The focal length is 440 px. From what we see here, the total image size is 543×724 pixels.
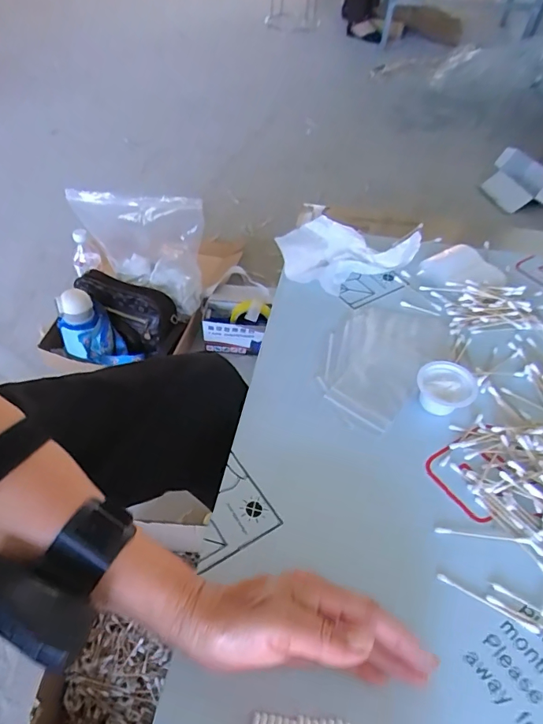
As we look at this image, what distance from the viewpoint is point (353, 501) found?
37.1 cm

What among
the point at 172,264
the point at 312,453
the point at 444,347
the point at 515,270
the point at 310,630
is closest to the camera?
the point at 310,630

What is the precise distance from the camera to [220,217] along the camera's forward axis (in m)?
1.51

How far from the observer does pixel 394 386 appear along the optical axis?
456 millimetres

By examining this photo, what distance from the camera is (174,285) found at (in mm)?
1026

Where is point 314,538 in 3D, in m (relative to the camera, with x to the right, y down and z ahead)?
(0.035, 0.145, 0.351)

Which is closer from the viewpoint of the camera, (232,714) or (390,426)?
(232,714)

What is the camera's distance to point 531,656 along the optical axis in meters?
0.30

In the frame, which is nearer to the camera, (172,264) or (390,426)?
(390,426)

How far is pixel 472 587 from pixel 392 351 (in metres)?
0.25

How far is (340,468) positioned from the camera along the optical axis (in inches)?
15.38

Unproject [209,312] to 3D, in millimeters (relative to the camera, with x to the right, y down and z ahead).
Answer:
(-152, -115, 1071)

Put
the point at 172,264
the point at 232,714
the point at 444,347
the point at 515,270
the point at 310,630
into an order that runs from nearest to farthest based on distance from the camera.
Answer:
the point at 310,630 → the point at 232,714 → the point at 444,347 → the point at 515,270 → the point at 172,264

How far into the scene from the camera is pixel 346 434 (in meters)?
0.42

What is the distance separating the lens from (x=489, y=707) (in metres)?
0.28

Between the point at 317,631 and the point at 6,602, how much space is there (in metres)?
0.17

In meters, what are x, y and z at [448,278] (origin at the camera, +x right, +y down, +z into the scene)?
(0.211, -0.097, 0.562)

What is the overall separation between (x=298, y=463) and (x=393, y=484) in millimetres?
85

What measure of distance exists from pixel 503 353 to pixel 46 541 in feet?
1.55

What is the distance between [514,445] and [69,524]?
37.6 centimetres

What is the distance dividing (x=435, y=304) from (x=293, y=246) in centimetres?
18.0

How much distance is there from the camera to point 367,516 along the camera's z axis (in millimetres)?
363

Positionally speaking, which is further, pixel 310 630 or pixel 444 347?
pixel 444 347
